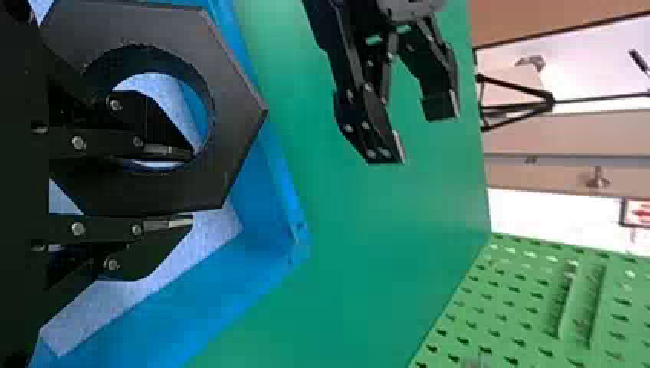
Could you check which is nearer to the camera, the spot at pixel (560, 275) or the bin at (269, 230)? the bin at (269, 230)
Estimate the distance between the camera and the spot at pixel (258, 66). Roughly is fine. approx. 39cm
What is the depth value of the spot at pixel (503, 39)? Roughly is fine. approx. 201cm
Check whether the distance from the camera to the spot at pixel (489, 313) exceeds 100cm. True or false? false
does the spot at pixel (238, 198) sit further than 60cm away from the lens
True or false? false
Work out how far the spot at pixel (580, 65) is from the camera's viewpoint. Roughly is fine. approx. 199cm
